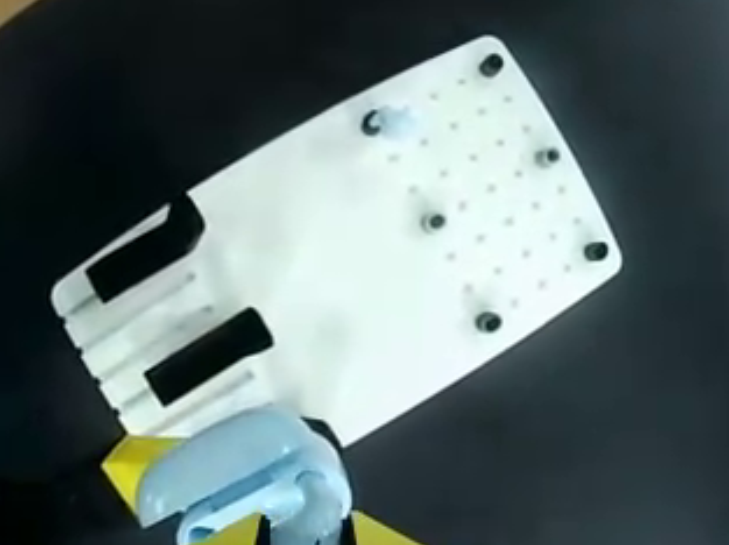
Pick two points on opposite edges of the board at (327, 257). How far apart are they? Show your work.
Physical span ~ 15.8 cm
Opposite edges: (262, 148), (415, 404)
Apparent span = sqrt((415 - 262)**2 + (404 - 148)**2) = 298 px
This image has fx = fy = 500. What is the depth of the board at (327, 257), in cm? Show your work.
Depth = focal length * physical span / apparent span = 500 * 15.8 / 298 = 26.5 cm
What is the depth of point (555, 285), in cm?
25.7
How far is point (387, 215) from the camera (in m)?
0.25
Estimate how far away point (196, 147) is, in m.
0.25
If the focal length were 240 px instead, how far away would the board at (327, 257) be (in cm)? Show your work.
Depth = focal length * physical span / apparent span = 240 * 15.8 / 298 = 12.7 cm
